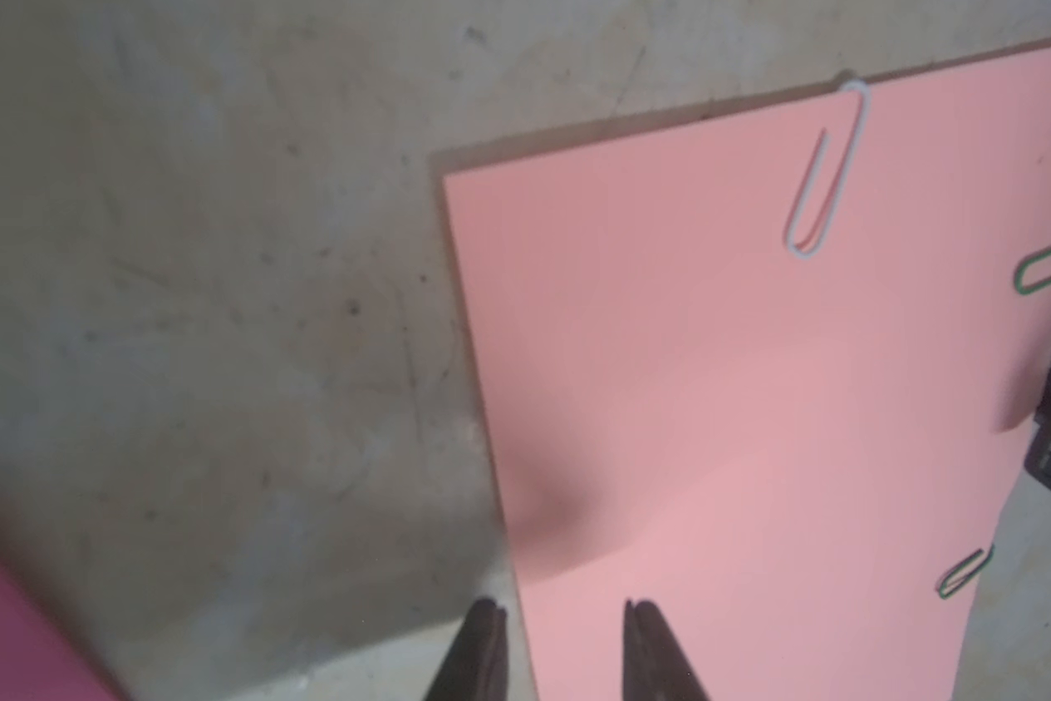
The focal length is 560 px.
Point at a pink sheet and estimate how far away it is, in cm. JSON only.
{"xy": [758, 416], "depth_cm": 10.8}
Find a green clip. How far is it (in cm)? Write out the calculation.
Location: (957, 579)
Edge pixels: (938, 594), (993, 548)
Apparent size = sqrt((993 - 938)^2 + (594 - 548)^2) = 72 px
True size: about 2.4 cm
Distance = focal length * true size / apparent size = 560 * 2.4 / 72 = 18.7 cm
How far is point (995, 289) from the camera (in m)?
0.13
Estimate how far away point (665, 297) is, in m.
0.09
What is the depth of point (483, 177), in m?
0.07
